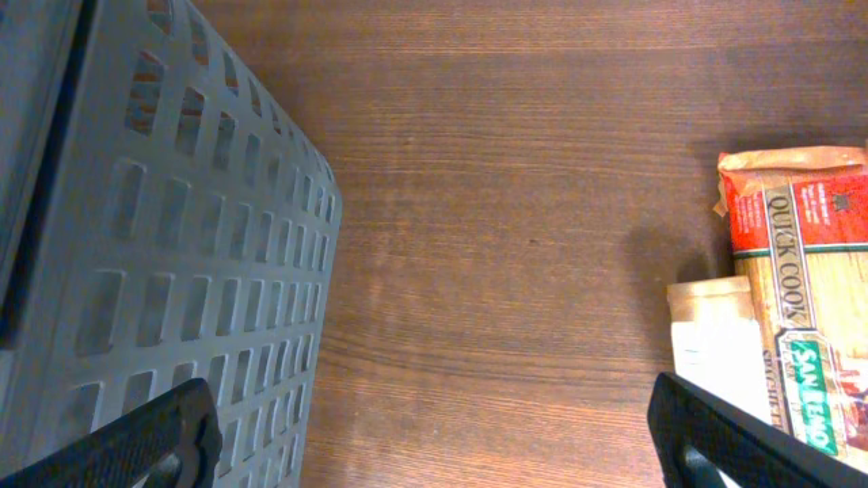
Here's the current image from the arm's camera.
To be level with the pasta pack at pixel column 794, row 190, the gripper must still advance 0.205 meters.
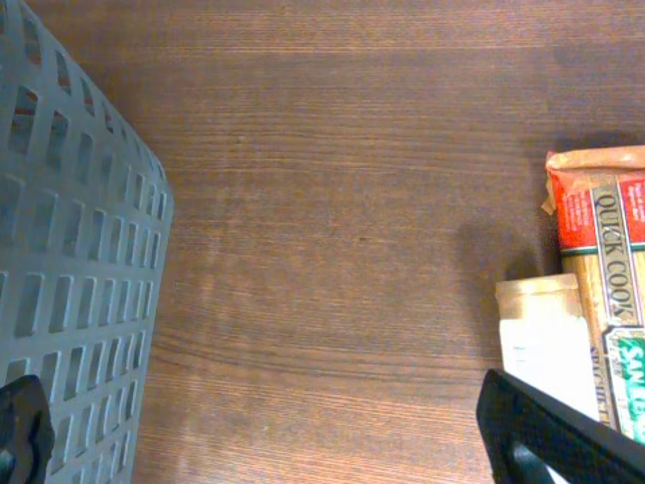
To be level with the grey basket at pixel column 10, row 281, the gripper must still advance 0.079 meters.
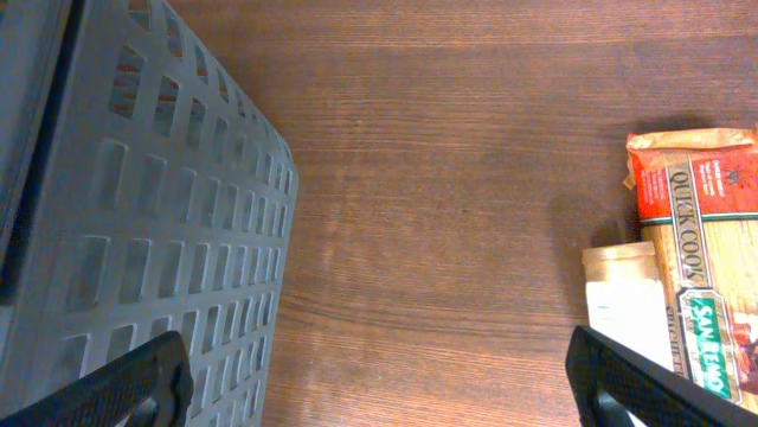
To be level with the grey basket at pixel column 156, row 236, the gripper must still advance 0.082 meters.
